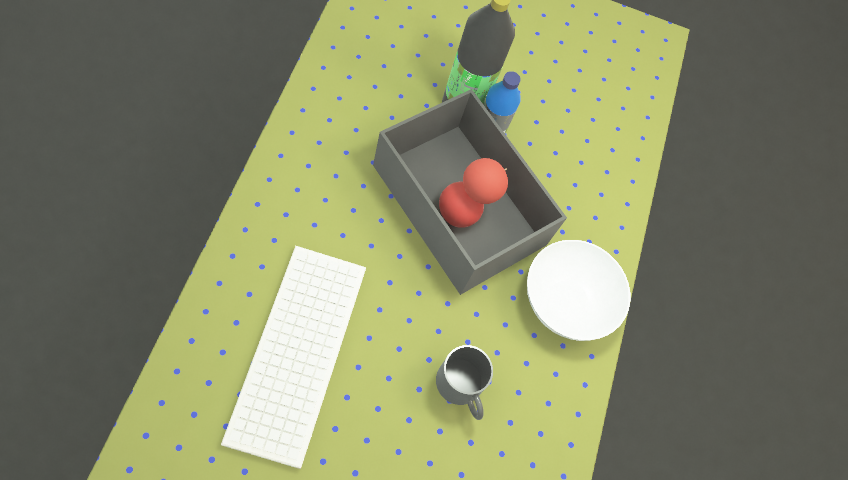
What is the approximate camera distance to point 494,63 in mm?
1389

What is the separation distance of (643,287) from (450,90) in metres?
0.98

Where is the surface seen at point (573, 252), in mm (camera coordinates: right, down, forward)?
(273, 23, 1436)

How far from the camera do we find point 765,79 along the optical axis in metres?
2.57

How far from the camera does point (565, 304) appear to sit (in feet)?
4.68

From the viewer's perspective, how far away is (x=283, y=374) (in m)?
1.28

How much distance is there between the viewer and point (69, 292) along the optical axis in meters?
1.93

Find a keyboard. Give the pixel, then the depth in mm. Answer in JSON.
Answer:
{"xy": [295, 358], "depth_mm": 1298}

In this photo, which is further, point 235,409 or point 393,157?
point 393,157

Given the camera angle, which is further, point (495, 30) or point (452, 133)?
point (452, 133)

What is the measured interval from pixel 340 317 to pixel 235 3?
139.4 cm

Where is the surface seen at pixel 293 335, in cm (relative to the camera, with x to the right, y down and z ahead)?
(-21.8, 15.9, 131.1)

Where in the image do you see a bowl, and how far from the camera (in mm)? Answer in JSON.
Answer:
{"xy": [578, 290], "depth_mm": 1442}

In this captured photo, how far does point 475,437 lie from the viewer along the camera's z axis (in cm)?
130.6

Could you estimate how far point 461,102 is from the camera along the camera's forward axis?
1457 mm

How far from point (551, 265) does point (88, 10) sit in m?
1.63

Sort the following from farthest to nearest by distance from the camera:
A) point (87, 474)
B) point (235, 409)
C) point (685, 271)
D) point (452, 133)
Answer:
point (685, 271) → point (87, 474) → point (452, 133) → point (235, 409)

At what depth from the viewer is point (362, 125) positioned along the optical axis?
1518 millimetres

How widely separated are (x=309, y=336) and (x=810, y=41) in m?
2.20
